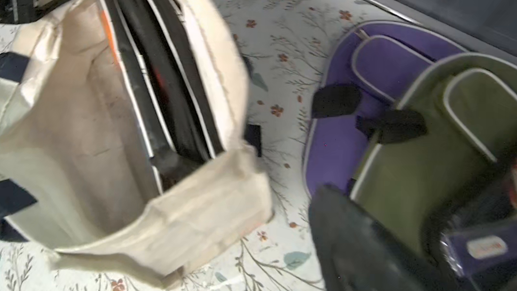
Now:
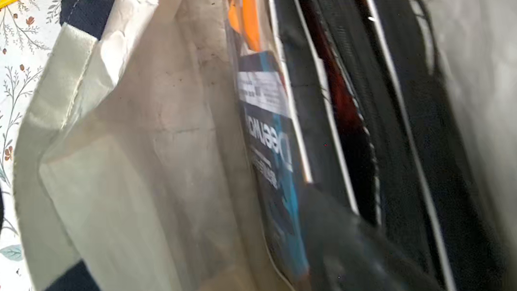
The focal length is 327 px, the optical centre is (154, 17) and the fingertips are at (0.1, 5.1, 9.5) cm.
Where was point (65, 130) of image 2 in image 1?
out of view
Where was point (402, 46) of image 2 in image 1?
[177, 39]
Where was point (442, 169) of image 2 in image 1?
[200, 95]
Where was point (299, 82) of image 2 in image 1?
[129, 68]
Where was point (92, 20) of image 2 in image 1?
[14, 73]
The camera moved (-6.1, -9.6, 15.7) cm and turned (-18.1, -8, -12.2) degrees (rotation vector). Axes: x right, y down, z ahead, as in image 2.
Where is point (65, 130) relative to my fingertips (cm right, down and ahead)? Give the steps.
In image 1: out of view, so can't triangulate
Depth ≈ 19.8 cm
Right of the camera ≈ -5.4 cm
Down from the camera ≈ 6.4 cm
Offset = (right, down, depth) − fingertips = (-5.4, 6.4, 19.8) − (0.1, 5.1, 9.5) = (-5.5, 1.3, 10.3) cm
Between the fingers? no
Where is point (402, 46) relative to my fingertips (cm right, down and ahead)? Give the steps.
In image 1: (177, 39)
Lens distortion: small
Without the rotation = (177, 39) rotated by (18.1, 8, 12.2) degrees = (231, -56)
Shift in x = 231 − 402 = -171 px
Pixels from centre = 231 − 154 = 77 px
Depth = (focal length × move right − pixels from centre × move ahead) / shift = (327 × (-6.1) − 77 × 15.7) / (-171) = (-1994.7 − 1208.9) / (-171) = -3203.6 / (-171) = 18.7 cm
Right of the camera = (x − centre x) × depth / focal length = (402 − 154) × 18.7 / 327 = 14.2 cm
Down from the camera = (y − centre y) × depth / focal length = (46 − 17) × 18.7 / 327 = 1.7 cm
Offset = (right, down, depth) − fingertips = (14.2, 1.7, 18.7) − (0.1, 5.1, 9.5) = (14.1, -3.4, 9.2) cm
Between the fingers? no
